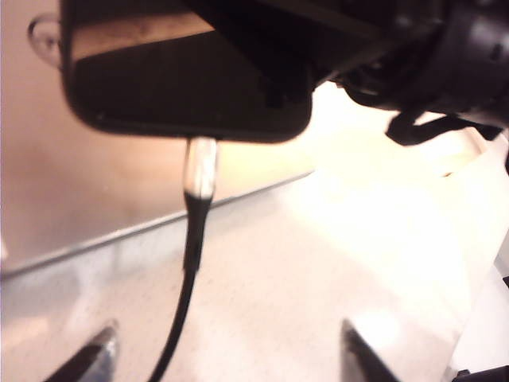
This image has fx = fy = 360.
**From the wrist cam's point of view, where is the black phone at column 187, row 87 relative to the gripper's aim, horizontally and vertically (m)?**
Left 0.013 m, up 0.054 m

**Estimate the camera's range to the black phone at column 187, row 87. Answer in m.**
0.106 m

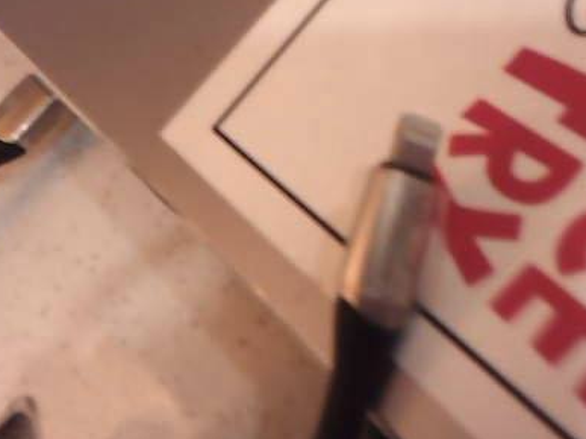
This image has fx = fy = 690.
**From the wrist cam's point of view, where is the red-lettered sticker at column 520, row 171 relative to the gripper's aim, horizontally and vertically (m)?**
Right 0.046 m, up 0.030 m

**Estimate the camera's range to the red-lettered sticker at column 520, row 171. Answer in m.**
0.097 m

